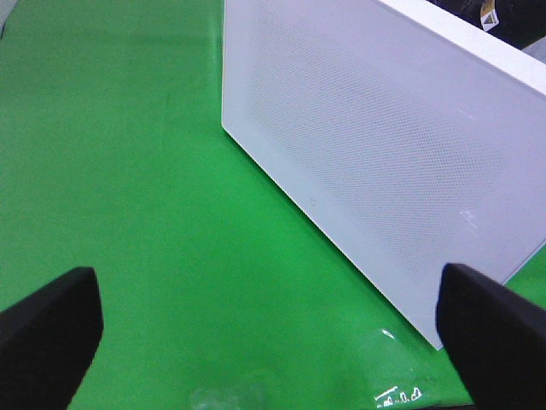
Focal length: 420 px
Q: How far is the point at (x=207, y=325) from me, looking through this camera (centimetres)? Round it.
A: 38 centimetres.
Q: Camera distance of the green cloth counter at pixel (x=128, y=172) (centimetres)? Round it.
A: 49 centimetres from the camera.
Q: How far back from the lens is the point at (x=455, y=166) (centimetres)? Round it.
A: It's roughly 28 centimetres from the lens.
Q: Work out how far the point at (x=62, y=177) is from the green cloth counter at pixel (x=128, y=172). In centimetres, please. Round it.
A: It's about 7 centimetres.
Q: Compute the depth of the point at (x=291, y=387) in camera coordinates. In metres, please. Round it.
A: Around 0.35 metres.
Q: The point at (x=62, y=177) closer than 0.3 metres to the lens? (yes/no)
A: no
